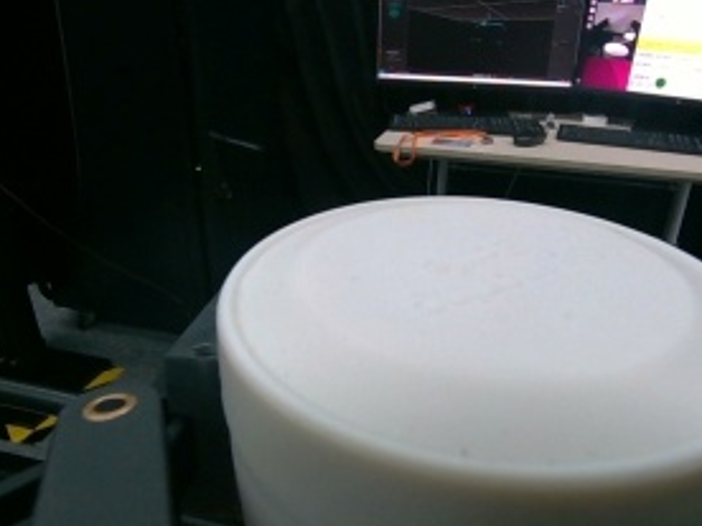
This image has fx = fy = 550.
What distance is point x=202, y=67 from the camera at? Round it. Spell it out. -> one hundred forty-seven centimetres
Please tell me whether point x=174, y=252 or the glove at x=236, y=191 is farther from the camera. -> not found
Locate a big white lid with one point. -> x=499, y=336
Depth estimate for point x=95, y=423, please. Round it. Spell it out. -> eight centimetres
